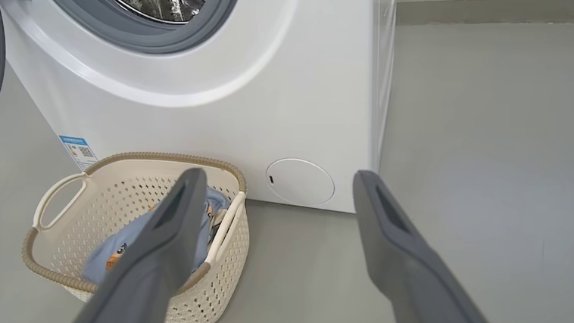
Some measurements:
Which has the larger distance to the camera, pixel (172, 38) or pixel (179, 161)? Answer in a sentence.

Pixel (179, 161) is more distant.

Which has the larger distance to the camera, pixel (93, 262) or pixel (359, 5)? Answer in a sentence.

Pixel (93, 262) is more distant.

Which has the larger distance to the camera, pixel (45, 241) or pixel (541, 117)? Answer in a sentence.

Pixel (541, 117) is more distant.

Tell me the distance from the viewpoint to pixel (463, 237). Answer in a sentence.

I'd estimate 55.6 cm.

